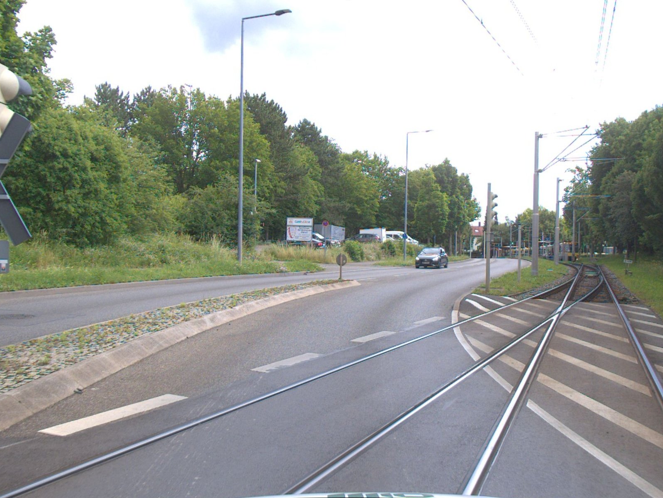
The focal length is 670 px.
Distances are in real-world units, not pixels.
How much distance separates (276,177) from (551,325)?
58.3 metres

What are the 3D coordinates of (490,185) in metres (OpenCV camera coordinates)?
(5.28, -2.01, 22.08)

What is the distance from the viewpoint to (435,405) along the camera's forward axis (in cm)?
651

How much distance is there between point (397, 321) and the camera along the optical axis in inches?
533

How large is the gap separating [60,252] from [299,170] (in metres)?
50.7

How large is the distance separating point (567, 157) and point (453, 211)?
4135 cm

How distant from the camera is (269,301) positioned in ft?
51.1

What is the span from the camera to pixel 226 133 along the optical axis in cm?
6613

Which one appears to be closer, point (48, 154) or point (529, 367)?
point (529, 367)

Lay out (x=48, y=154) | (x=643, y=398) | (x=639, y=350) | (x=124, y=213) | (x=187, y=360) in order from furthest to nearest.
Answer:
(x=124, y=213)
(x=48, y=154)
(x=639, y=350)
(x=187, y=360)
(x=643, y=398)

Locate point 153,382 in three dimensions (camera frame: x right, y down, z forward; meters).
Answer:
(-1.87, 1.33, 7.11)

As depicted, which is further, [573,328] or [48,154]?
[48,154]

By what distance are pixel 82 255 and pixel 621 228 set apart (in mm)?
60207

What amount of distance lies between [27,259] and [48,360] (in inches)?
672

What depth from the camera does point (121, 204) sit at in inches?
1127

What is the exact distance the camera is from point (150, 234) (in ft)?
106

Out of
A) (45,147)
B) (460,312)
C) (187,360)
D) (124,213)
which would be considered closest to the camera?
(187,360)

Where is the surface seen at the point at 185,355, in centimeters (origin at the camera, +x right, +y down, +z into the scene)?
(-189, 130, 868)

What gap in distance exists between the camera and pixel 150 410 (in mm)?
5918

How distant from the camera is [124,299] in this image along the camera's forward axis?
54.0 ft

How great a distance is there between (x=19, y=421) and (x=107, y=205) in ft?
75.1

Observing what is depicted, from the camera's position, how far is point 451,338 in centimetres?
1132

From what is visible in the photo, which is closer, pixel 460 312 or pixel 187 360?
pixel 187 360
